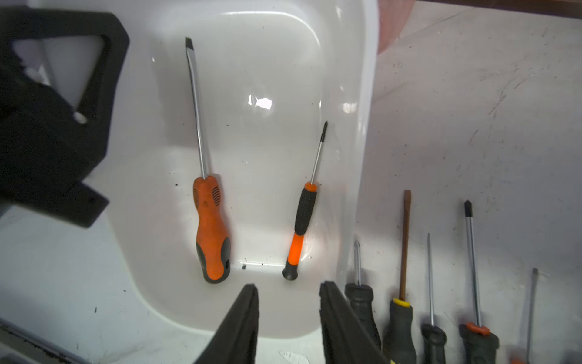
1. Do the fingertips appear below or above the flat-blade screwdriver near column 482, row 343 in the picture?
Above.
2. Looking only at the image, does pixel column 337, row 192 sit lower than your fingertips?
No.
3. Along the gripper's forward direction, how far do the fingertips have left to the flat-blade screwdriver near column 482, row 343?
30 mm.
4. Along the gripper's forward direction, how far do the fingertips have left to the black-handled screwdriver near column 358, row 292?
58 mm.
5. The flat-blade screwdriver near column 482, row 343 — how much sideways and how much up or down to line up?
Right 154 mm / down 94 mm.
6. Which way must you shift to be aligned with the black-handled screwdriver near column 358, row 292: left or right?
Right.
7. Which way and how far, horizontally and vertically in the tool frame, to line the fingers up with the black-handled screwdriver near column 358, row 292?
Right 62 mm / down 77 mm.
